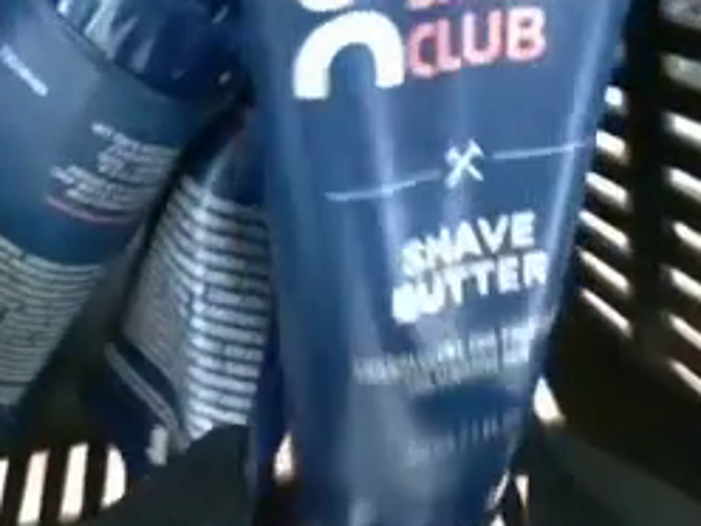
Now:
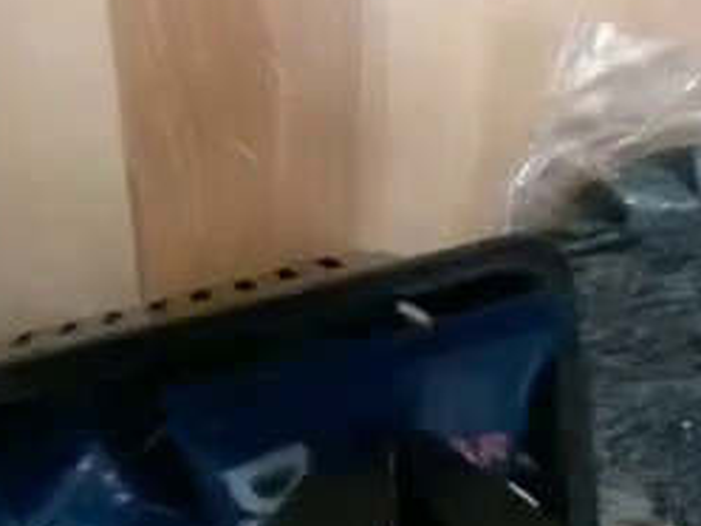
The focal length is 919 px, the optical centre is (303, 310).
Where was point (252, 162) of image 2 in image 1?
out of view
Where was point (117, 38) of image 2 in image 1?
out of view
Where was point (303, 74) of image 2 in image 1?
out of view
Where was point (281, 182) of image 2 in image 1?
out of view
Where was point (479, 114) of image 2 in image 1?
out of view
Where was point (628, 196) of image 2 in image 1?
out of view
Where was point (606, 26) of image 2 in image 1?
out of view
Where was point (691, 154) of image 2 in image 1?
out of view
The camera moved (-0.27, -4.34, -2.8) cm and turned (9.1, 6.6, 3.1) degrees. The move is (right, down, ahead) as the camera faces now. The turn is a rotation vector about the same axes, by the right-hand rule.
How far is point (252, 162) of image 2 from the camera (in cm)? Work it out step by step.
In image 1: out of view, so can't triangulate
Depth ≈ 14.8 cm
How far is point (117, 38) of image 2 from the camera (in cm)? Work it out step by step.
In image 1: out of view, so can't triangulate
Depth ≈ 13.8 cm
